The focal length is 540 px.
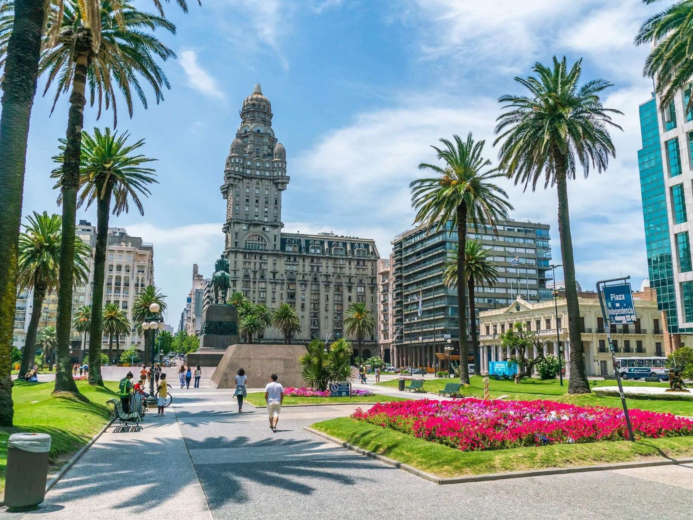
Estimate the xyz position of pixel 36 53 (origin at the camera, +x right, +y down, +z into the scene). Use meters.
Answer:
(-8.70, -5.80, 15.16)

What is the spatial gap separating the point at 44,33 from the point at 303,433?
20121mm

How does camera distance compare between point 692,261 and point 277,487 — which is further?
point 692,261

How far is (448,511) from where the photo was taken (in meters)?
8.03

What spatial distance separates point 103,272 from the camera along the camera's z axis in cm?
3272

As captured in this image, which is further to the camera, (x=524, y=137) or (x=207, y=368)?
(x=207, y=368)

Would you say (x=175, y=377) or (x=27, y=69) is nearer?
(x=27, y=69)

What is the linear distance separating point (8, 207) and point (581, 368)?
25958mm

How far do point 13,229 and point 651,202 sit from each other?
83575 mm

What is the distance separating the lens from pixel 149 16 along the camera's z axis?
25994 millimetres

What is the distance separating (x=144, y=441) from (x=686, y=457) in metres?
13.5

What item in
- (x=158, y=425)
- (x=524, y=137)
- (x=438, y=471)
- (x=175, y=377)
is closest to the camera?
(x=438, y=471)

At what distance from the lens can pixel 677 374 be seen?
28336 mm

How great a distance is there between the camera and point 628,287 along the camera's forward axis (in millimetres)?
12351

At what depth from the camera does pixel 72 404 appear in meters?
20.7

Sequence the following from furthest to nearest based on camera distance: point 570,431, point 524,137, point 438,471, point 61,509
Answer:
point 524,137 > point 570,431 > point 438,471 > point 61,509

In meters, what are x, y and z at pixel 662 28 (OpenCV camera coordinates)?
(13.29, -9.74, 22.58)

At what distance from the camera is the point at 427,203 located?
1749 inches

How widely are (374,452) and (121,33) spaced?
74.0 ft

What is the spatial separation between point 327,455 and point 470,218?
3442 centimetres

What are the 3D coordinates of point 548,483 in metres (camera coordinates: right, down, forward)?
(3.61, 4.01, 9.65)

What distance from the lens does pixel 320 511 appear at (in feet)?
26.0

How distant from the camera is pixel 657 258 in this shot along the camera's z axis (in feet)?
245
